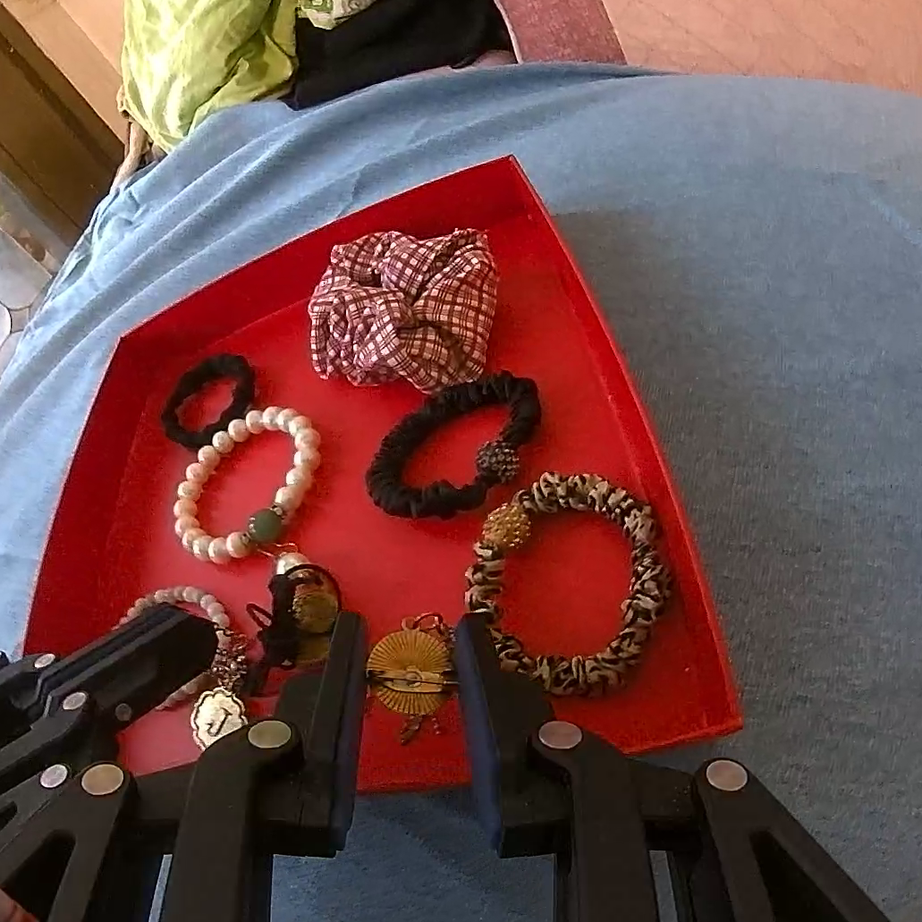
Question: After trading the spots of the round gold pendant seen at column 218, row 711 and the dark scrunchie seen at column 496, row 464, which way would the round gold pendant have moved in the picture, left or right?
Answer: right

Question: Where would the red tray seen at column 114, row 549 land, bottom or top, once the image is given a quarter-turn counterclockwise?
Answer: bottom

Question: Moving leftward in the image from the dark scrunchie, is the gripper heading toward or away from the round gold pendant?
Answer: toward

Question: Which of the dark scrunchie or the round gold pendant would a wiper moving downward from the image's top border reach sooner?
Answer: the dark scrunchie

